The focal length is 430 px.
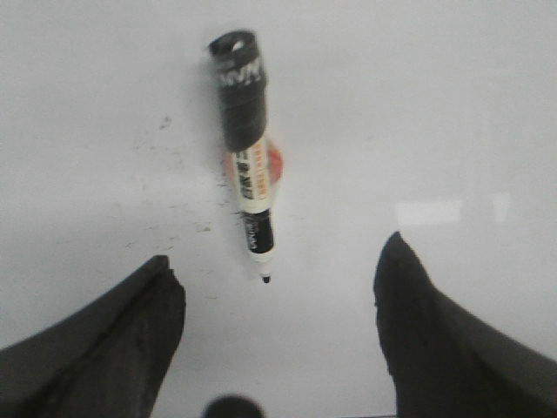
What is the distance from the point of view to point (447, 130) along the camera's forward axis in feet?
0.696

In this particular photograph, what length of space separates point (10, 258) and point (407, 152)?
23.9cm

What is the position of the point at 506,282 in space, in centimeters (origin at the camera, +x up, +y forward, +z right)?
(-5.9, 27.4, 14.4)

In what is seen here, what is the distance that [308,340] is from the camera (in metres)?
0.305

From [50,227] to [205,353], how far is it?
14.0cm

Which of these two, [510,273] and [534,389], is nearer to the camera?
[534,389]

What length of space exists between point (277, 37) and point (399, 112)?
0.225 ft

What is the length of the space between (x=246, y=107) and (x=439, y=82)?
92 mm

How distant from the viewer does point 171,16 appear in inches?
7.04

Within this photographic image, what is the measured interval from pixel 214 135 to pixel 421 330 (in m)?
0.149

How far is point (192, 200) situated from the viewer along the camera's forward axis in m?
0.236

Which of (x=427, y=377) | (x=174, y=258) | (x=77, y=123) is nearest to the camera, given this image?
(x=427, y=377)

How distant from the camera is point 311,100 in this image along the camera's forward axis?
202 millimetres

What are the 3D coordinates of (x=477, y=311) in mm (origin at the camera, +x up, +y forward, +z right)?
(-82, 289, 133)

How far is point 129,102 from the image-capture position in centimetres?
20.2

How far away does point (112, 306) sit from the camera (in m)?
0.086

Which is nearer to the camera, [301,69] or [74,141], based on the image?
[301,69]

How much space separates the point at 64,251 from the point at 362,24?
8.20 inches

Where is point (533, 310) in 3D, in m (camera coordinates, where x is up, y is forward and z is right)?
(-0.081, 0.290, 0.171)

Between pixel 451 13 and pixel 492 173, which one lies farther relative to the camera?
pixel 492 173

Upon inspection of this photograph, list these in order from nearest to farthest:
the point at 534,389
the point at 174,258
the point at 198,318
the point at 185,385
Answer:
the point at 534,389 → the point at 174,258 → the point at 198,318 → the point at 185,385

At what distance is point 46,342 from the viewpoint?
73 millimetres

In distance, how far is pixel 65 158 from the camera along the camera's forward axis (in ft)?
0.722
